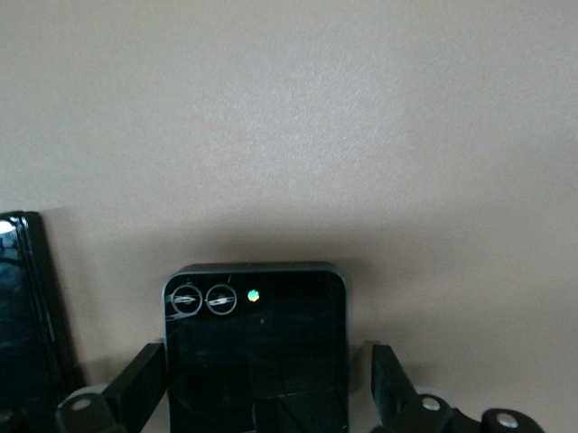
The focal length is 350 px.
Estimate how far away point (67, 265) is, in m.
0.147
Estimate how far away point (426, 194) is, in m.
0.146
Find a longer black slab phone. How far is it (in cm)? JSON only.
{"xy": [256, 338], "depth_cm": 13.5}
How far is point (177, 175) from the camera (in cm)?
14.5
